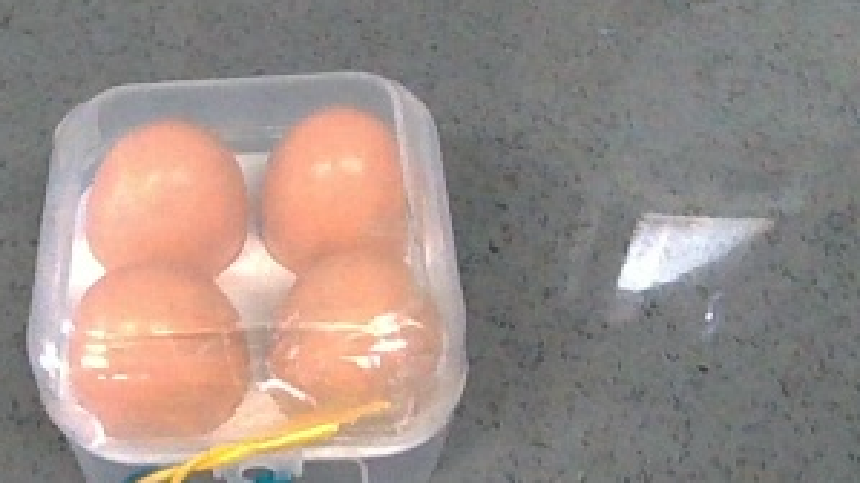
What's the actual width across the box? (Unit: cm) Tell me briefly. Close to 9.6 cm.
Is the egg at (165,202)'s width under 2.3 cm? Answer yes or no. No.
